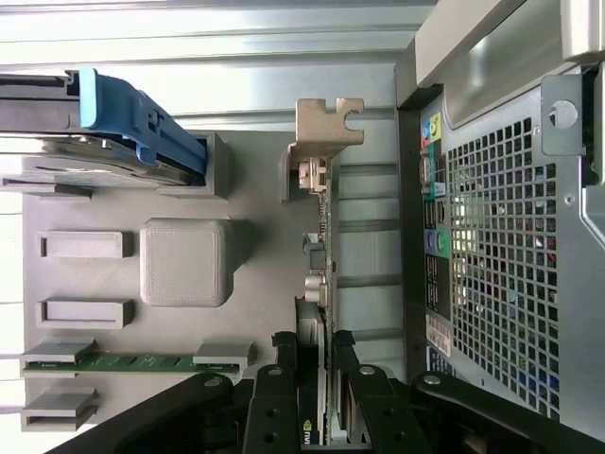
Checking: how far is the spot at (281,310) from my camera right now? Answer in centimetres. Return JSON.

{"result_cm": 26}

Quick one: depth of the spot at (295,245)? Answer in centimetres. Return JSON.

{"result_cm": 26}

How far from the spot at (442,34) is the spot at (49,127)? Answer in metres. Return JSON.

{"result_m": 0.17}

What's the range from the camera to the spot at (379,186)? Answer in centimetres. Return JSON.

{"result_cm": 27}

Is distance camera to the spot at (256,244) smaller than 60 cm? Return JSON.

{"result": true}

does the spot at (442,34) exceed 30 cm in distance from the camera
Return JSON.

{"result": false}

